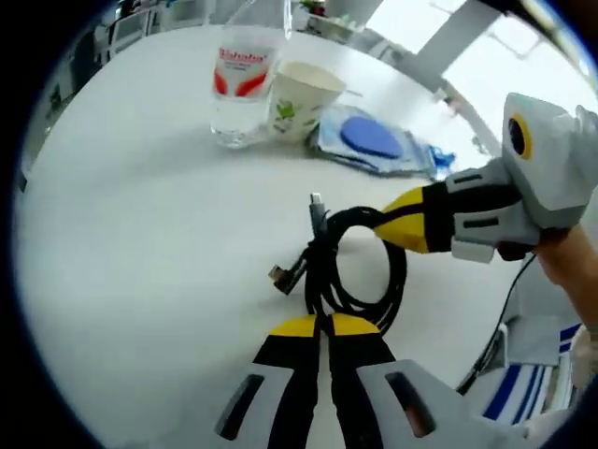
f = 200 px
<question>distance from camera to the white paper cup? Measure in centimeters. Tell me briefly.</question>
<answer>The depth is 14.9 cm.</answer>
